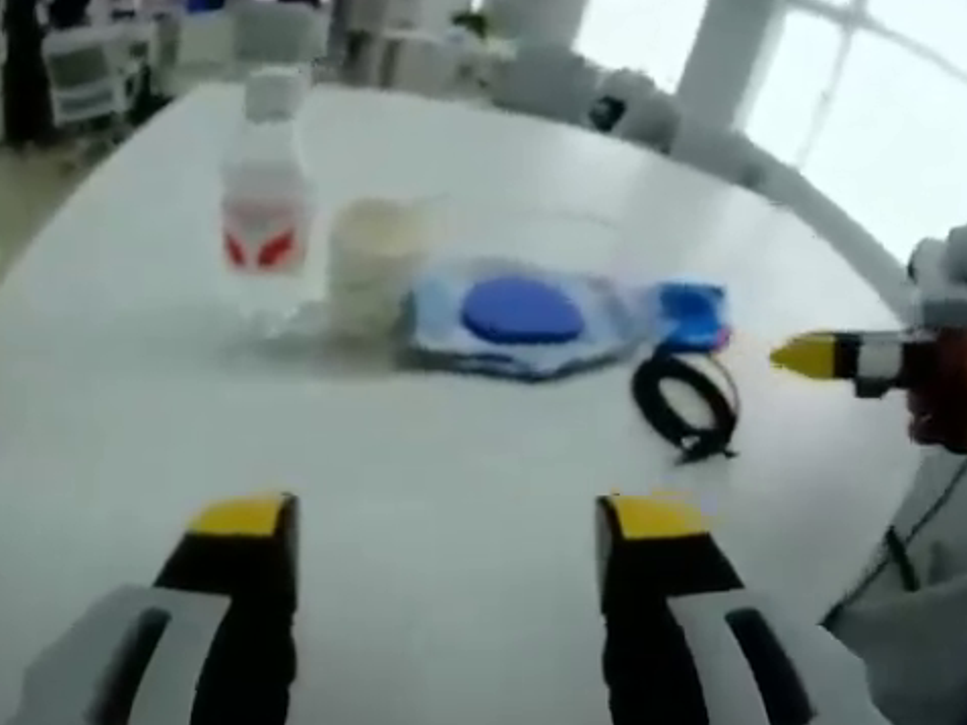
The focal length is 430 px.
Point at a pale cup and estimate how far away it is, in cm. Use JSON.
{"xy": [376, 256], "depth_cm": 25.3}
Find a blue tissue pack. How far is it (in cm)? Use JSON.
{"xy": [693, 313], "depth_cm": 40.5}
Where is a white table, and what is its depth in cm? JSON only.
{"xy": [80, 374], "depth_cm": 21.0}
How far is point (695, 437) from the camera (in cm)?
28.8
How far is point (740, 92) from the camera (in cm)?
204.3
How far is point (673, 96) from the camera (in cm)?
259.7
